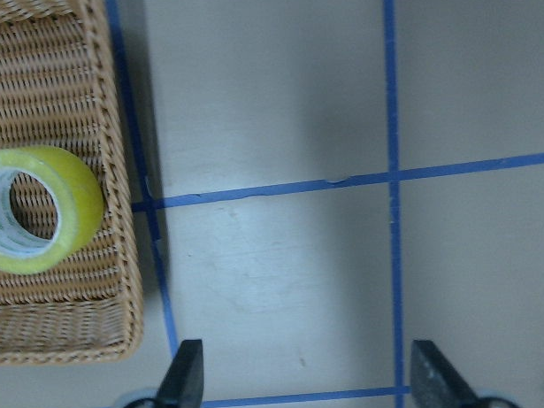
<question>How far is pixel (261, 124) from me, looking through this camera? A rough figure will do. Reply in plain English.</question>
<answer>Relative to the camera, pixel (261, 124) sits at a depth of 40 centimetres.</answer>
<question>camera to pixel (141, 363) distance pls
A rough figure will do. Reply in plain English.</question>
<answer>Pixel (141, 363) appears at a camera distance of 47 centimetres.</answer>
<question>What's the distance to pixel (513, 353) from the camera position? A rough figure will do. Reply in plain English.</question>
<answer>From the lens, pixel (513, 353) is about 44 centimetres away.</answer>
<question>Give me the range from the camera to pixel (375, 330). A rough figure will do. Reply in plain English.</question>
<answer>The camera sees pixel (375, 330) at a depth of 44 centimetres.</answer>
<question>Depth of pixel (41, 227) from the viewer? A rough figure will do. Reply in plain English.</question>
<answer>Looking through the camera, pixel (41, 227) is about 42 centimetres away.</answer>
